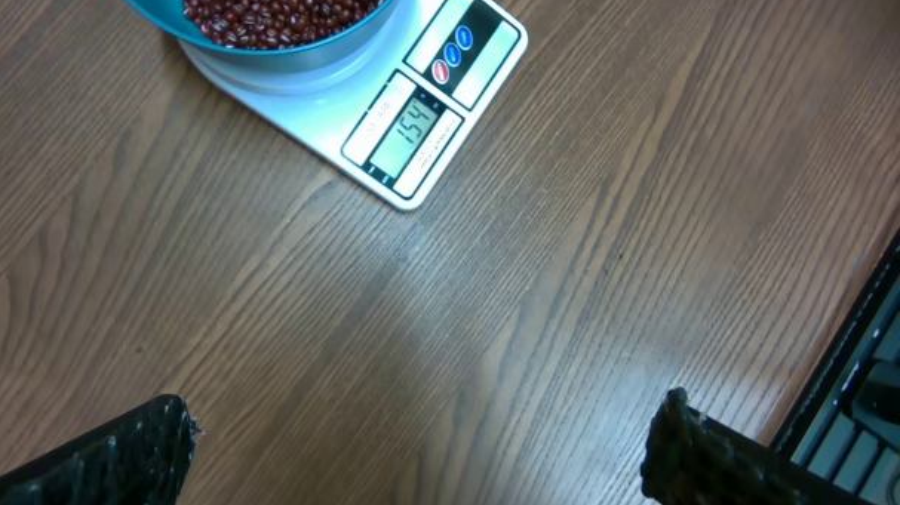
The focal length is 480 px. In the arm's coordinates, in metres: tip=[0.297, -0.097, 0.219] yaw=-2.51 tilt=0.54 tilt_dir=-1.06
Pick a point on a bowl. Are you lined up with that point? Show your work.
Bowl: at (285, 61)
Spot straight below the gripper: (400, 330)
Offset right in the picture ≈ -0.063 m
Offset up in the picture ≈ 0.141 m
Picture right, in the arm's axes = (cos(yaw), sin(yaw)) = (cos(-2.51), sin(-2.51)) = (-0.807, -0.590)
Picture up, in the arm's axes = (-sin(yaw), cos(yaw)) = (0.590, -0.807)
Move = offset right · picture right + offset up · picture up = -0.063 · (-0.807, -0.590) + 0.141 · (0.590, -0.807) = (0.134, -0.077) m
New position = tip + move = (0.297, -0.097) + (0.134, -0.077) = (0.431, -0.174) m
Length of the move = √(0.134² + (-0.077)²) = 0.155 m
Lined up (within 0.02 m)? 0.155 ≥ 0.02, so no
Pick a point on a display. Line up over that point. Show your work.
Display: at (404, 138)
Spot straight below the gripper: (400, 330)
Offset right in the picture ≈ -0.001 m
Offset up in the picture ≈ 0.124 m
Picture right, in the arm's axes = (cos(yaw), sin(yaw)) = (cos(-2.51), sin(-2.51)) = (-0.807, -0.590)
Picture up, in the arm's axes = (-sin(yaw), cos(yaw)) = (0.590, -0.807)
Move = offset right · picture right + offset up · picture up = -0.001 · (-0.807, -0.590) + 0.124 · (0.590, -0.807) = (0.074, -0.099) m
New position = tip + move = (0.297, -0.097) + (0.074, -0.099) = (0.371, -0.196) m
Length of the move = √(0.074² + (-0.099)²) = 0.124 m
Lined up to begin with (within 0.02 m)? 0.124 ≥ 0.02, so no
